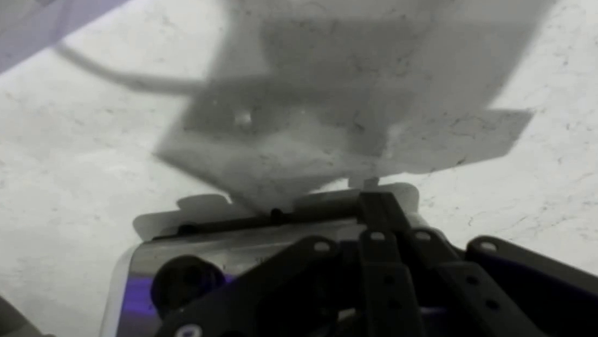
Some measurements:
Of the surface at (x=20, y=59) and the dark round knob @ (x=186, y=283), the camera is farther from the dark round knob @ (x=186, y=283).
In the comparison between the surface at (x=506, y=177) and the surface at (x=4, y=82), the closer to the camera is the surface at (x=4, y=82).
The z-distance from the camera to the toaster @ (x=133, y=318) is 163 mm.
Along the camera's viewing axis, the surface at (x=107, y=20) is 120 mm out.
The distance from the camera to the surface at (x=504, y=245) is 118 mm.
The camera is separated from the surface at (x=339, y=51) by 135 mm.
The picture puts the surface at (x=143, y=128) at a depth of 157 mm.
